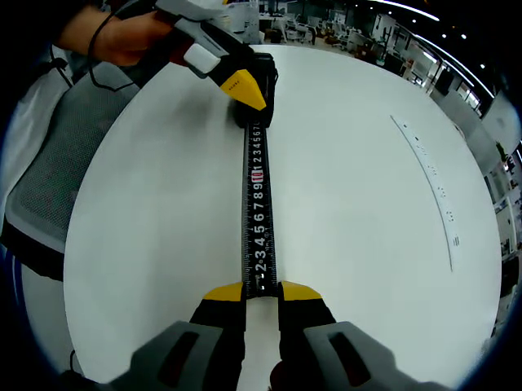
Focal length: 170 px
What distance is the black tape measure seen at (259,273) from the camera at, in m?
0.116m

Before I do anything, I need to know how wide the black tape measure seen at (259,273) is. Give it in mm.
23mm

